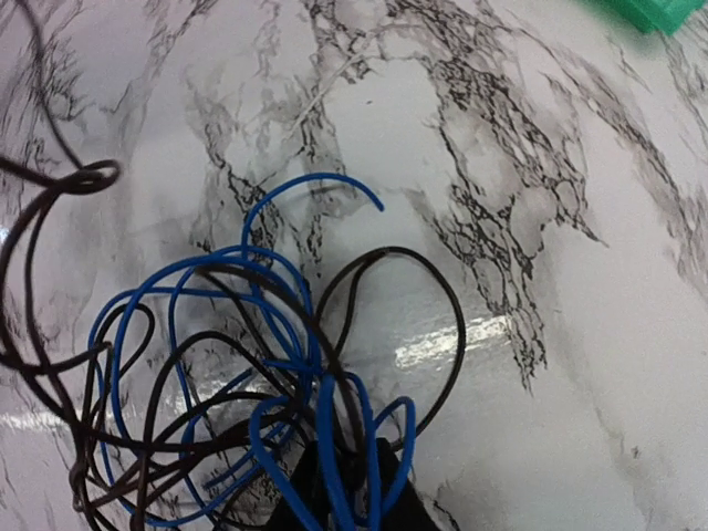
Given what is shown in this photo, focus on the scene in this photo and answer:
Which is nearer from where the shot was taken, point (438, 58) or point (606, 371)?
point (606, 371)

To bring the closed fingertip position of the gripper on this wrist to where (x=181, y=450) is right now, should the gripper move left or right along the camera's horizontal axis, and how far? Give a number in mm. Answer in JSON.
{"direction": "left", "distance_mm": 50}

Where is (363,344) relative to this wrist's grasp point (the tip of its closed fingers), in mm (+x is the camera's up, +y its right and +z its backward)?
(27, 4, -19)

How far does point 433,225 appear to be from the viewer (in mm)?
119

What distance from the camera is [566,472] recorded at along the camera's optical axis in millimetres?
99

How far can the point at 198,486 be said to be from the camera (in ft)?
0.345

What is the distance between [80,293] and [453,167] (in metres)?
0.144

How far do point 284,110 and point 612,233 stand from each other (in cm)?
12.8

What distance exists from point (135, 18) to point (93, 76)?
0.040 m

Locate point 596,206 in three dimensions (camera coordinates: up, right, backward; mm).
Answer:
(21, 91, -117)

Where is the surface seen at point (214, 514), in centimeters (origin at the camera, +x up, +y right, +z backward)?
(-8.3, -4.3, -10.2)

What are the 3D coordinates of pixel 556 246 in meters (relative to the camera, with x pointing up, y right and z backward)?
(0.006, 0.071, -0.115)

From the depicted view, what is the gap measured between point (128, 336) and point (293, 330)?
60 mm

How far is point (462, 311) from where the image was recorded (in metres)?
0.113

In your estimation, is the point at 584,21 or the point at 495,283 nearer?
the point at 495,283

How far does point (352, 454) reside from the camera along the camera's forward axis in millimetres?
91

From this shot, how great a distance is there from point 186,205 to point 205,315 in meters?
0.040

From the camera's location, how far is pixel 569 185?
0.390 feet

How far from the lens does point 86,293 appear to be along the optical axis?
0.121 meters

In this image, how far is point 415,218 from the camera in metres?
0.119

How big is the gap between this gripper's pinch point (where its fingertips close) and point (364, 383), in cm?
2.3

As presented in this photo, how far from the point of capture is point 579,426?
4.02 inches

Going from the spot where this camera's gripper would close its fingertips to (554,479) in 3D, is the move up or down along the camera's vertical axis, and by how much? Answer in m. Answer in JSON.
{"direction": "down", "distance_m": 0.020}

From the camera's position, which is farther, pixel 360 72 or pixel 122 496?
pixel 360 72

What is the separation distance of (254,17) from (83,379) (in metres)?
0.166
